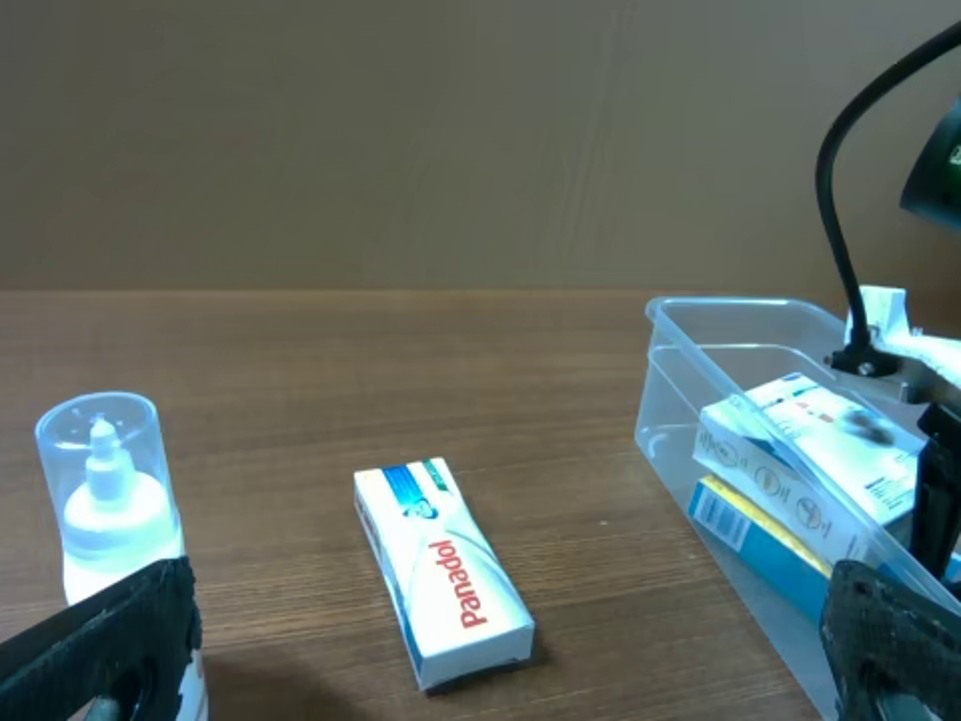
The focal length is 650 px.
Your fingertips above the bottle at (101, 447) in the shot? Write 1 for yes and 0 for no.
0
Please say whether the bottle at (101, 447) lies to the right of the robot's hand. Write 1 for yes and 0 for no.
0
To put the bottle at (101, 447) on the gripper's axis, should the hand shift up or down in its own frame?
down
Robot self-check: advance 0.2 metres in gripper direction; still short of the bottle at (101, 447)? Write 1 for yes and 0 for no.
0
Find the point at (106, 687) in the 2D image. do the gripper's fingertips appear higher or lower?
higher
